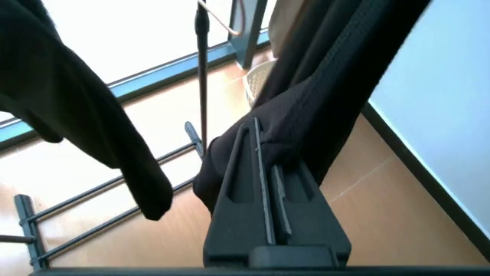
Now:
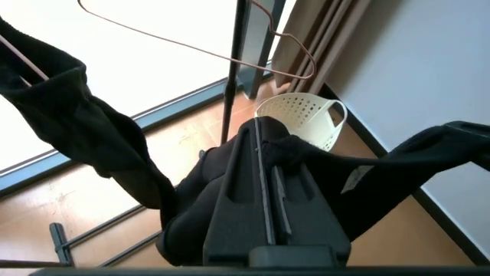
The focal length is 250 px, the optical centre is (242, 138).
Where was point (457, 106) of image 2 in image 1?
[476, 73]
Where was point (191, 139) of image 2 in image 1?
[178, 109]
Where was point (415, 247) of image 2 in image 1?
[416, 230]
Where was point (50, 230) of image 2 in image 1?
[14, 202]
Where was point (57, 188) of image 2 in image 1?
[25, 158]
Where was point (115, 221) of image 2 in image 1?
[90, 194]
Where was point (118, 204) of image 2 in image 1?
[93, 177]
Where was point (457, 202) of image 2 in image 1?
[466, 183]
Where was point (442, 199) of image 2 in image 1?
[449, 180]
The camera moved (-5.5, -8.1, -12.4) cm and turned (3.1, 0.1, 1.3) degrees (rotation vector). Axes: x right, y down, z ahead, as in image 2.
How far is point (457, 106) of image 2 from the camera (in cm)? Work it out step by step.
In image 1: (476, 73)
Lens distortion: small
Without the rotation = (476, 73) rotated by (-3.1, -0.1, -1.3) degrees = (471, 82)
Shift in y = 82 − 106 = -24 px
Pixels from centre = 82 − 138 = -56 px
Depth = (focal length × move down − pixels from centre × move ahead) ÷ shift = (250 × (-8.1) − (-56) × (-12.4)) ÷ (-24) = (-2025 − 694.4) ÷ (-24) = -2719.4 ÷ (-24) = 113.3 cm
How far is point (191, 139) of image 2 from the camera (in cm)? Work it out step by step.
In image 1: (178, 109)
Lens distortion: small
Without the rotation = (178, 109) rotated by (-3.1, -0.1, -1.3) degrees = (177, 124)
Shift in y = 124 − 139 = -15 px
Pixels from centre = 124 − 138 = -14 px
Depth = (focal length × move down − pixels from centre × move ahead) ÷ shift = (250 × (-8.1) − (-14) × (-12.4)) ÷ (-15) = (-2025 − 173.6) ÷ (-15) = -2198.6 ÷ (-15) = 146.6 cm
